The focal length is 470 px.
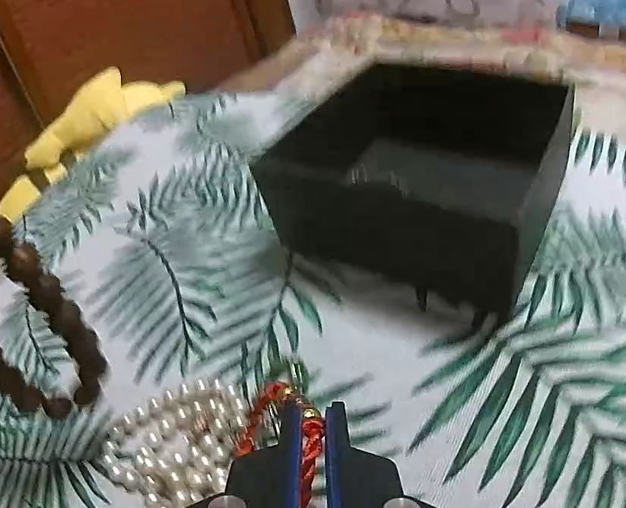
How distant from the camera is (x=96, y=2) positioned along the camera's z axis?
88.8 centimetres

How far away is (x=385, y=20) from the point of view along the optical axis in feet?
4.42

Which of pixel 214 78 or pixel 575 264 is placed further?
pixel 214 78

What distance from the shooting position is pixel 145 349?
0.741 feet

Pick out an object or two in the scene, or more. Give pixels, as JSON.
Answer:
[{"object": "red twisted cord", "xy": [309, 450]}, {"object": "box", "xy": [422, 185]}]

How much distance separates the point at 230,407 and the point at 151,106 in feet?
1.33

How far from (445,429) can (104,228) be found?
10.74 inches

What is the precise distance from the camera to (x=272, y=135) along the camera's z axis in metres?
0.36

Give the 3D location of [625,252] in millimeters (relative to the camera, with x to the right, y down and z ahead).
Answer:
(156, -5, 197)

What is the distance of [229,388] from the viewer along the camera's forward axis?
0.636ft

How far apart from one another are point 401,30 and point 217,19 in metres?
0.54

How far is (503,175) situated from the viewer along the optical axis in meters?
0.26

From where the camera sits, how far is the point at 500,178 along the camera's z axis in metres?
0.26

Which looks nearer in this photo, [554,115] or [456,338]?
[456,338]

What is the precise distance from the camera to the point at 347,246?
0.720 ft

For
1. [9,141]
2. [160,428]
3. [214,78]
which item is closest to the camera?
[160,428]

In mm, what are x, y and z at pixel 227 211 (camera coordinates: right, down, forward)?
(-55, -28, 296)

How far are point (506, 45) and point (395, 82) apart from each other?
42.37 inches
